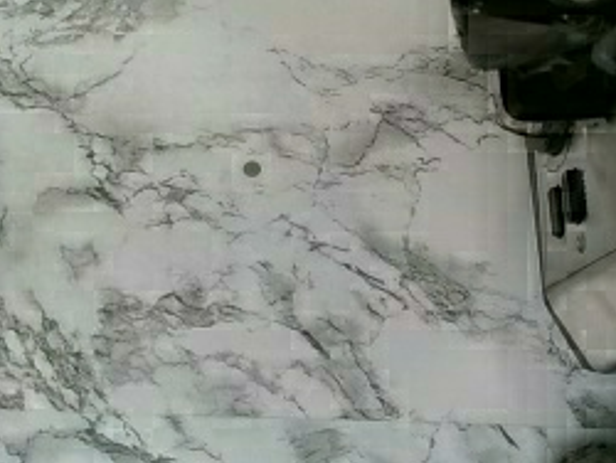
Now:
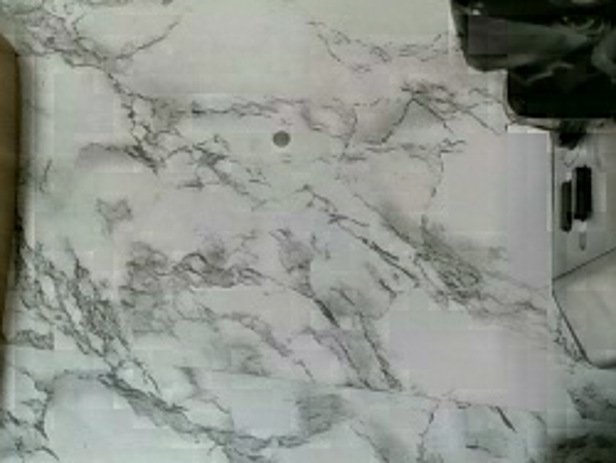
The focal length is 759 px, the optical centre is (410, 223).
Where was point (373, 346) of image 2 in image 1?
[366, 373]
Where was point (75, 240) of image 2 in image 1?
[39, 290]
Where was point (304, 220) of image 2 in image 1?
[283, 250]
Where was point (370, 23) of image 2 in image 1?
[333, 47]
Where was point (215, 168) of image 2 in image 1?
[185, 204]
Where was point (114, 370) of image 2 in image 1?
[93, 425]
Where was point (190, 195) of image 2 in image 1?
[161, 234]
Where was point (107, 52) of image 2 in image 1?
[59, 92]
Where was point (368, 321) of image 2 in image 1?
[358, 348]
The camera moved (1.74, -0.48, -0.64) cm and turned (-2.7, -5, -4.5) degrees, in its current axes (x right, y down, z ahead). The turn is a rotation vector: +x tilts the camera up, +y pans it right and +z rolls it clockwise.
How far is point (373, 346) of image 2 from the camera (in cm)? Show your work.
Match in image 1: (366, 373)
Lens distortion: small
Without the rotation = (366, 373) rotated by (2.7, 5, 4.5) degrees = (422, 335)
Shift in x = 422 - 373 = 49 px
Pixels from centre = 422 - 410 = 12 px
Depth = (focal length * move right - pixels from centre * move ahead) / shift = (759 * 1.74 - 12 * (-0.64)) / 49 = (1320.66 - (-7.68)) / 49 = 1328.34 / 49 = 27.1 cm
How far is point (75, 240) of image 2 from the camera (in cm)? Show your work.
Match in image 1: (39, 290)
Lens distortion: small
Without the rotation = (39, 290) rotated by (2.7, 5, 4.5) degrees = (116, 227)
Shift in x = 116 - 75 = 41 px
Pixels from centre = 116 - 410 = -294 px
Depth = (focal length * move right - pixels from centre * move ahead) / shift = (759 * 1.74 - (-294) * (-0.64)) / 41 = (1320.66 - 188.16) / 41 = 1132.5 / 41 = 27.6 cm
